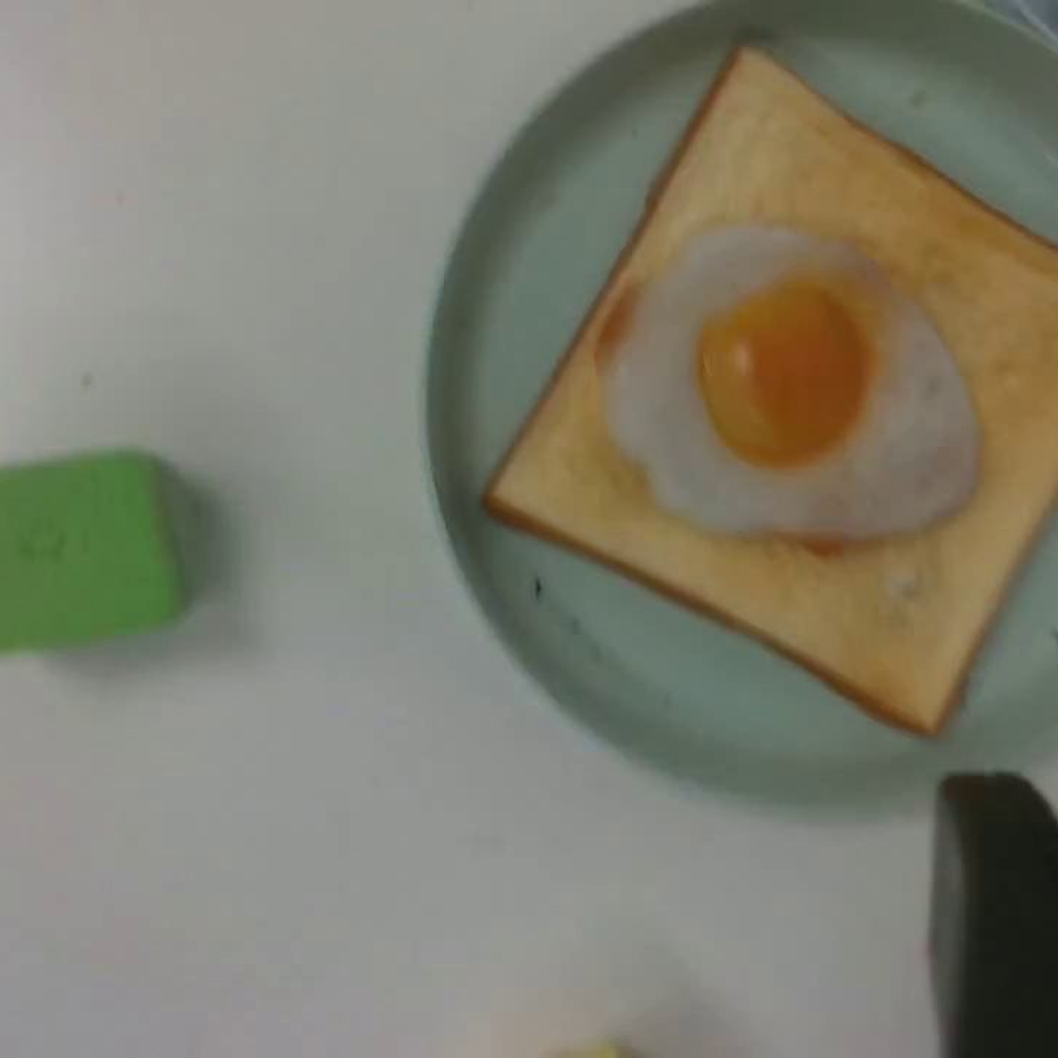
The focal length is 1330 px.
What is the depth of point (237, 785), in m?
0.28
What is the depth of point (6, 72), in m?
0.26
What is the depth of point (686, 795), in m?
0.30
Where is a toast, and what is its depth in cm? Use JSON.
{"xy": [873, 612], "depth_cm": 29.0}
